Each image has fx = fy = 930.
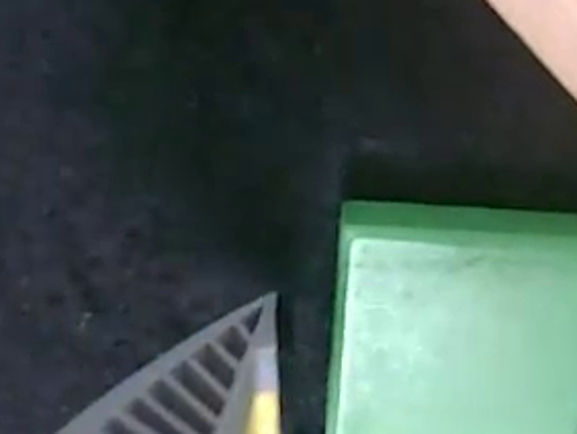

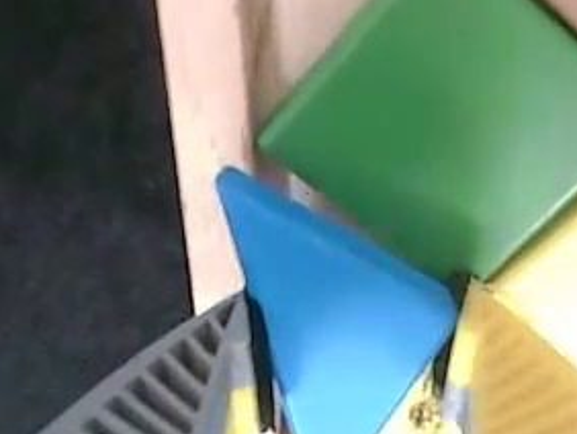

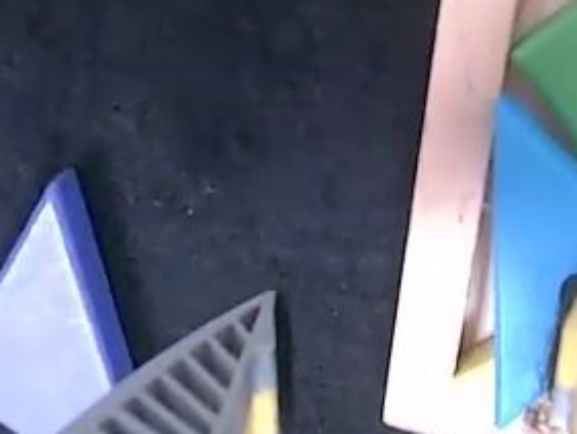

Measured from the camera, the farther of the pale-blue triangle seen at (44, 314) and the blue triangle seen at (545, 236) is the pale-blue triangle.
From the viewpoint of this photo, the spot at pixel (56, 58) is 14.8cm away.
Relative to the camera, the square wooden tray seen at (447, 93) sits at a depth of 13.0cm.
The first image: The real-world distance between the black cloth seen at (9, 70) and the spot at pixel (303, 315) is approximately 5.0cm.
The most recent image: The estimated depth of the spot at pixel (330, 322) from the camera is 15.3cm.
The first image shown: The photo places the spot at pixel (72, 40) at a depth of 11.2cm.
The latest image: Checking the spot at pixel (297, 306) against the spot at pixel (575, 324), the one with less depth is the spot at pixel (575, 324).
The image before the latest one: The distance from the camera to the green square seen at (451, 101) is 11.3cm.
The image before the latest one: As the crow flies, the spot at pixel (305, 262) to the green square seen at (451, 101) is 2.7cm.
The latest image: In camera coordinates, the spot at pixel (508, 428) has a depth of 14.6cm.
